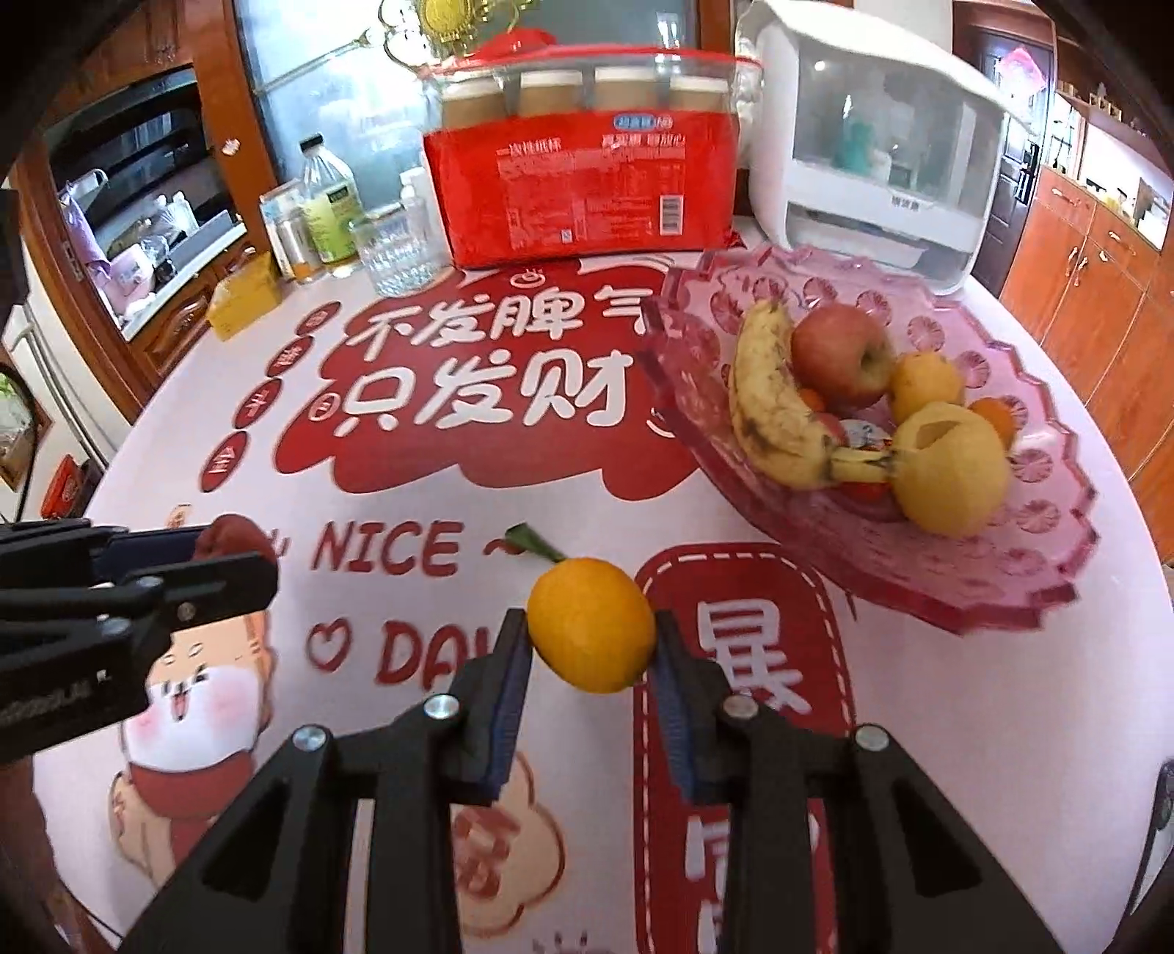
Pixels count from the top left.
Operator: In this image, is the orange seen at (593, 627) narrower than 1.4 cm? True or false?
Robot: False.
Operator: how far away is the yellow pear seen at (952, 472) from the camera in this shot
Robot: 15.4 cm.
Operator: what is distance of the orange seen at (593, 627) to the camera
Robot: 10.2 cm.
